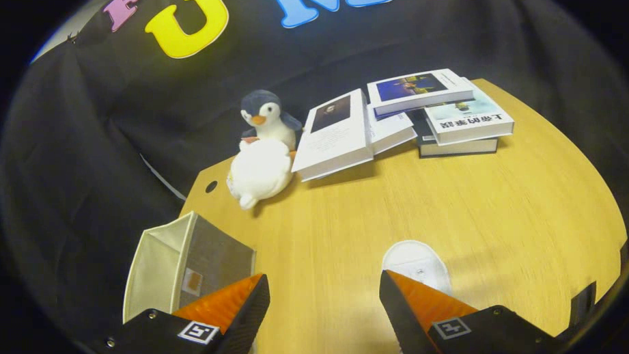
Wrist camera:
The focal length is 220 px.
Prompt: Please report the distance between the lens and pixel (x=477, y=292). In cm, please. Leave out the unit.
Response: 20.5

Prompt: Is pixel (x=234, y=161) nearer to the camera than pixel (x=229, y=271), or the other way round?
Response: pixel (x=229, y=271)

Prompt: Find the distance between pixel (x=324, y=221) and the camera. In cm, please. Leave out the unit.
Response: 41.9

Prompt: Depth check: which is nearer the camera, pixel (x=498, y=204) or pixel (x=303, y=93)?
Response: pixel (x=498, y=204)

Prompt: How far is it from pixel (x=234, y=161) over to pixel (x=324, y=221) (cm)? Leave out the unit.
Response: 27.4

